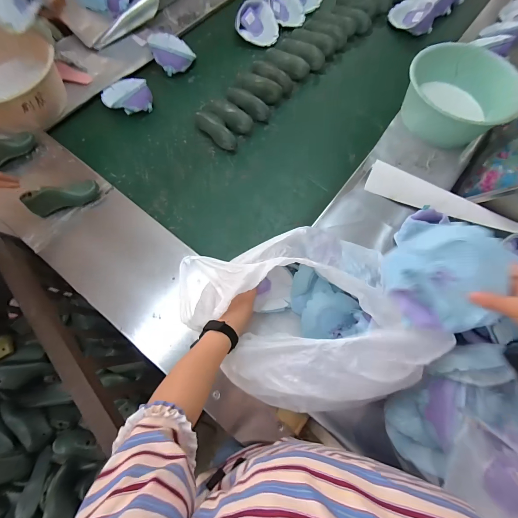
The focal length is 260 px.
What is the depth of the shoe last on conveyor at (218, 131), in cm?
76.9
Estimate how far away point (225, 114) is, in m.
0.764
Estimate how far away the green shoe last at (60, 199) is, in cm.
63.3
